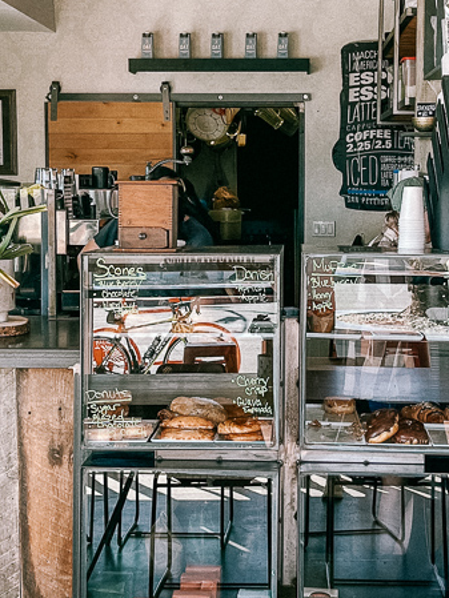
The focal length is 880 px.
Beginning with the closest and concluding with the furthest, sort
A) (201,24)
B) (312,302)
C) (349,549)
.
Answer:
(312,302), (349,549), (201,24)

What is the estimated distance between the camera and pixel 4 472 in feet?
9.08

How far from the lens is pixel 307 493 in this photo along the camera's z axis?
8.09ft

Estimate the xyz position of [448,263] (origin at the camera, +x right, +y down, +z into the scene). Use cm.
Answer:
(59, -10, 232)

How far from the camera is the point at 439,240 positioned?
253 cm

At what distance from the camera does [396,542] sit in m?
2.82

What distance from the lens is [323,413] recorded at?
2517 millimetres

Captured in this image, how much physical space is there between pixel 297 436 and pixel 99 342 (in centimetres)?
61

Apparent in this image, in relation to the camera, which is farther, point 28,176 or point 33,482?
point 28,176

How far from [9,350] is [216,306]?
2.09 feet

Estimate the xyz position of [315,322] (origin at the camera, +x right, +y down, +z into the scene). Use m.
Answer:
(0.25, 0.06, 2.38)

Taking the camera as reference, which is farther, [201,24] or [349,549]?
[201,24]

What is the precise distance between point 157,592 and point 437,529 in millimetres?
866

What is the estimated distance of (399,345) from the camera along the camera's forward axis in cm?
245

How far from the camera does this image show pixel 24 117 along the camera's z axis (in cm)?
673

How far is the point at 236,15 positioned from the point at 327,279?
467 centimetres

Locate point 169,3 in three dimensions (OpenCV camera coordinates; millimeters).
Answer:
(-410, -2234, 6570)

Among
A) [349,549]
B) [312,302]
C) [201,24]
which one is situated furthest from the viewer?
[201,24]

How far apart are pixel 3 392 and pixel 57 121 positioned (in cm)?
430

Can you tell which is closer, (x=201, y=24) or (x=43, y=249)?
(x=43, y=249)

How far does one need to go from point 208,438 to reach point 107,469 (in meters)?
0.30

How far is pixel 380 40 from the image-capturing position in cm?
595

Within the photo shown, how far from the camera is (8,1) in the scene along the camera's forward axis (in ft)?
18.3
